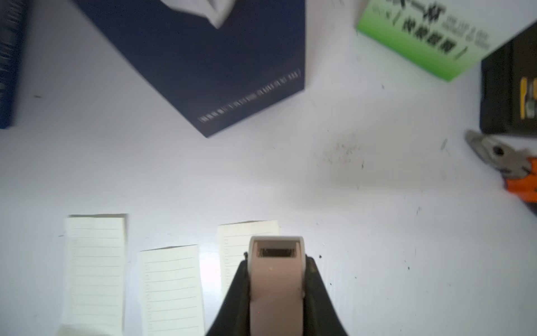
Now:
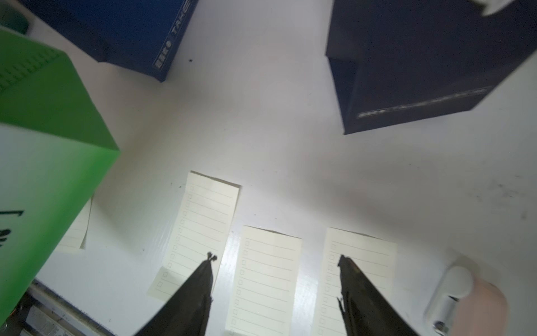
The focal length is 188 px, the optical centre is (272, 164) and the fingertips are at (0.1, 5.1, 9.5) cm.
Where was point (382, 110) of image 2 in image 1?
[219, 110]
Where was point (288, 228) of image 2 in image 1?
[182, 239]
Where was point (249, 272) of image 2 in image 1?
[155, 294]
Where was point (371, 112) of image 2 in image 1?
[211, 115]
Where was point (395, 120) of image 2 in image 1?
[243, 114]
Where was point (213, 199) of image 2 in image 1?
[100, 236]
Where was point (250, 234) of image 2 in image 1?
[147, 257]
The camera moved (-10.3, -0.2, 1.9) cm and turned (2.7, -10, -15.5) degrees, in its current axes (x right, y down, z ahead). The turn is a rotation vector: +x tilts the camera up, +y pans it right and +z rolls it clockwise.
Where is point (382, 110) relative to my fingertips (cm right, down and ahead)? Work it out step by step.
Same point in image 1: (219, 110)
Lens distortion: small
Without the rotation = (219, 110) rotated by (-2.7, 10, 15.5) degrees = (268, 113)
Parallax in x = 268 − 382 = -114 px
Pixels from centre = 268 − 272 = -4 px
Depth = (focal length × move right − pixels from centre × move ahead) ÷ parallax = (188 × (-10.3) − (-4) × 1.9) ÷ (-114) = (-1936.4 − (-7.6)) ÷ (-114) = -1928.8 ÷ (-114) = 16.9 cm
Right of the camera ≈ 9.8 cm
Down from the camera ≈ -4.5 cm
From the fingertips = (right, down, depth) − fingertips = (9.8, -4.5, 16.9) − (0.1, 5.1, 9.5) = (9.7, -9.6, 7.4) cm
Between the fingers? no
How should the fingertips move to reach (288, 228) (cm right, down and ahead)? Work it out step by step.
Same point in image 1: (182, 239)
Lens distortion: small
Without the rotation = (182, 239) rotated by (-2.7, 10, 15.5) degrees = (202, 222)
Parallax in x = 202 − 288 = -86 px
Pixels from centre = 202 − 272 = -70 px
Depth = (focal length × move right − pixels from centre × move ahead) ÷ parallax = (188 × (-10.3) − (-70) × 1.9) ÷ (-86) = (-1936.4 − (-133)) ÷ (-86) = -1803.4 ÷ (-86) = 21.0 cm
Right of the camera ≈ 1.7 cm
Down from the camera ≈ 6.7 cm
From the fingertips = (right, down, depth) − fingertips = (1.7, 6.7, 21.0) − (0.1, 5.1, 9.5) = (1.6, 1.6, 11.5) cm
Between the fingers? no
